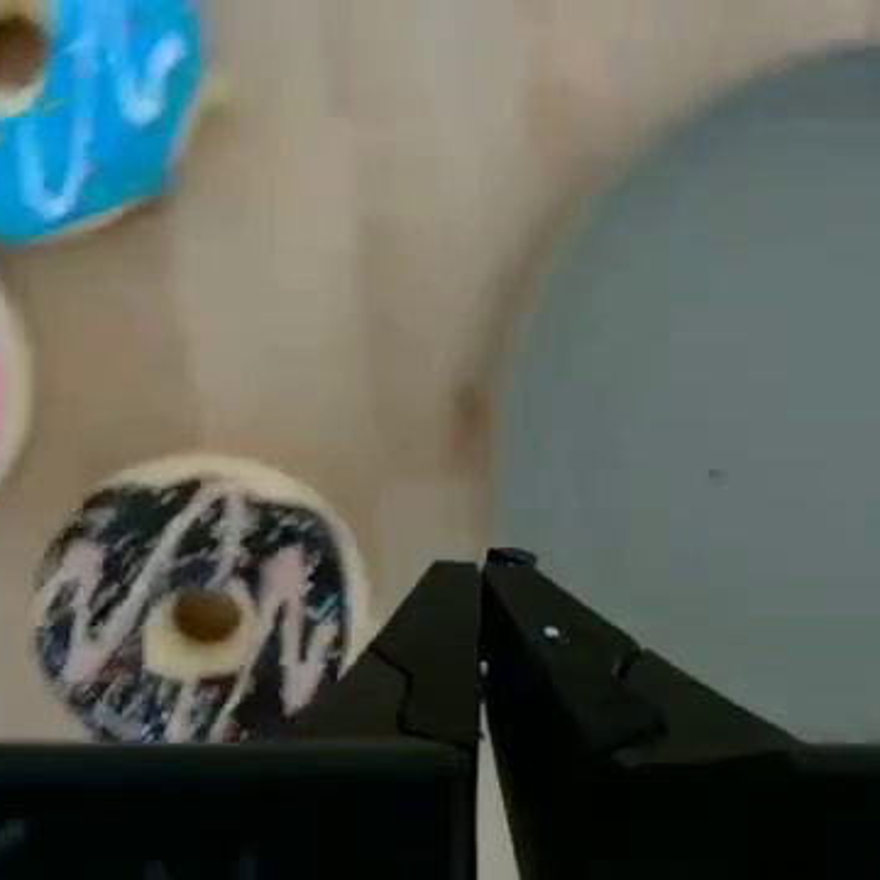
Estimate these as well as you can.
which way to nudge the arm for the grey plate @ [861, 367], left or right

Right.

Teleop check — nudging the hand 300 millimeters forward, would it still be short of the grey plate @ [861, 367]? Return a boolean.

False

